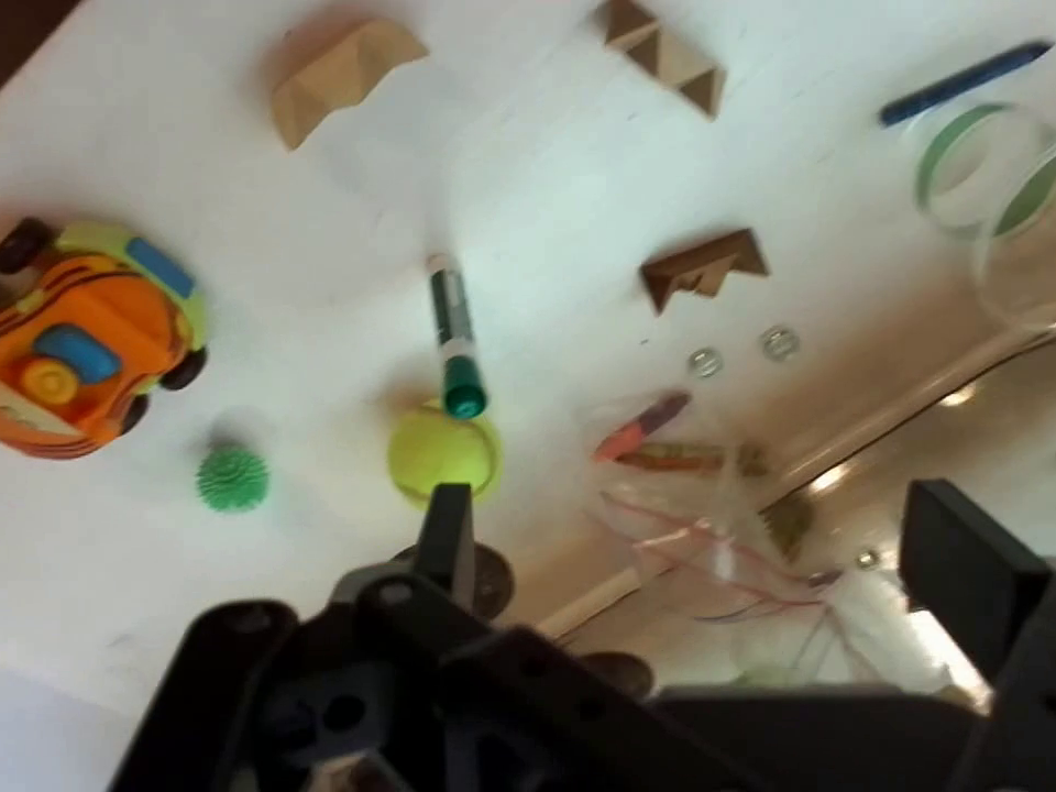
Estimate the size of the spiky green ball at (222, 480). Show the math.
Actual size ≈ 3.7 cm
Opposite edges: (196, 480), (268, 480)
Size in the image = 268 - 196 = 72 px
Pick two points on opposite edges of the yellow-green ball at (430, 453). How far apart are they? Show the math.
Actual size ≈ 6.0 cm
Opposite edges: (388, 460), (500, 442)
Size in the image = √((500 - 388)² + (460 - 442)²) = 113 px
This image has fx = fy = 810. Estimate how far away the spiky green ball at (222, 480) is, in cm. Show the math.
Distance = focal length × actual size / size in the image = 810 × 3.7 / 72 = 41.6 cm
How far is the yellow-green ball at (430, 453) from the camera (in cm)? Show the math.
Distance = focal length × actual size / size in the image = 810 × 6.0 / 113 = 43.0 cm
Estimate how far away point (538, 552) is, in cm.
54.9
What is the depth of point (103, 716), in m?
0.568
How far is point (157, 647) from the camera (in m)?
0.545
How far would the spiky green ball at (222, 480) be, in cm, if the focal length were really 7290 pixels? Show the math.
Distance = focal length × actual size / size in the image = 7290 × 3.7 / 72 = 374.6 cm
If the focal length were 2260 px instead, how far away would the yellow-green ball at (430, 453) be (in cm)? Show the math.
Distance = focal length × actual size / size in the image = 2260 × 6.0 / 113 = 120.0 cm
